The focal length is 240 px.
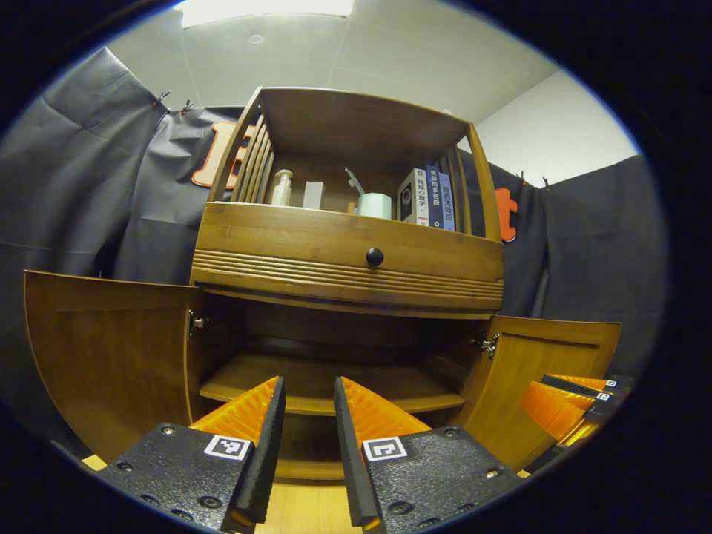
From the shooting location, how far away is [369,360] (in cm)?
65.1

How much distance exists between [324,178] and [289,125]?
0.762ft

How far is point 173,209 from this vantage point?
53.6 centimetres

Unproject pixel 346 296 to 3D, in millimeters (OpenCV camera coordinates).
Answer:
(-13, 47, 332)

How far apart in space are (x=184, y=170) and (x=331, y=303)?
2.357 ft

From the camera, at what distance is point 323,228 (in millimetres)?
339

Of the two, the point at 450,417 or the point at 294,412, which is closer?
the point at 294,412

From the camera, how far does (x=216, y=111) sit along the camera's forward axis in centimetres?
65.4

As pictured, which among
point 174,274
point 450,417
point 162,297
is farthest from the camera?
point 174,274

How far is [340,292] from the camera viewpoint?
33.0 cm

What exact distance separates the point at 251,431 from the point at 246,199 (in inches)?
22.98

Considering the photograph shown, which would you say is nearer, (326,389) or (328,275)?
(328,275)

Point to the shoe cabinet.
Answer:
(351, 245)

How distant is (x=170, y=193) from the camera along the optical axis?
0.535m

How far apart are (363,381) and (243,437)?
0.477m

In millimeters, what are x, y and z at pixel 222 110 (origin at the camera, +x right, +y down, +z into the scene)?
(-508, -752, 663)

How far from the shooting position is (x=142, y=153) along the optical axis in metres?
0.454

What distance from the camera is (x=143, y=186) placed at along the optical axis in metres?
0.469
